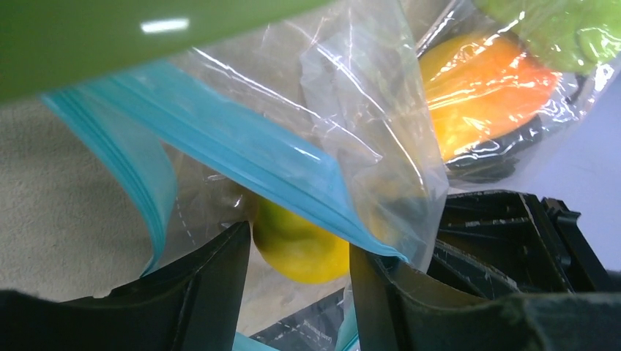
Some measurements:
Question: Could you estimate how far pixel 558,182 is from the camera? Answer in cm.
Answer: I'd say 51.9 centimetres.

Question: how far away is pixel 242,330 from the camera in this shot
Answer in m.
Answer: 0.210 metres from the camera.

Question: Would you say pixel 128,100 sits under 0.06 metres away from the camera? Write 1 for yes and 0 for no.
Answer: 0

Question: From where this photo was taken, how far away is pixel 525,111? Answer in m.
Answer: Approximately 0.159 metres.

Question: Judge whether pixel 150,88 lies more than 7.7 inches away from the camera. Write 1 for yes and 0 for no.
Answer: 0

